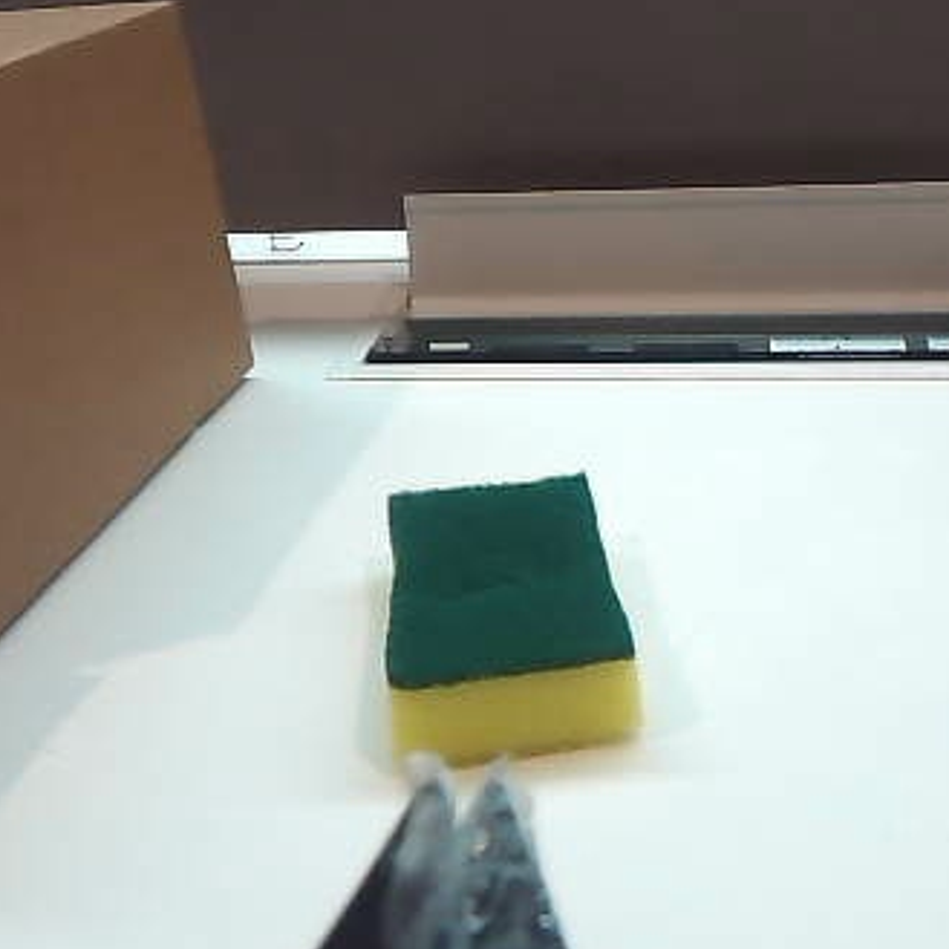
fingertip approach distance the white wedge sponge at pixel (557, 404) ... no white wedge sponge in view
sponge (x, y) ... (509, 615)
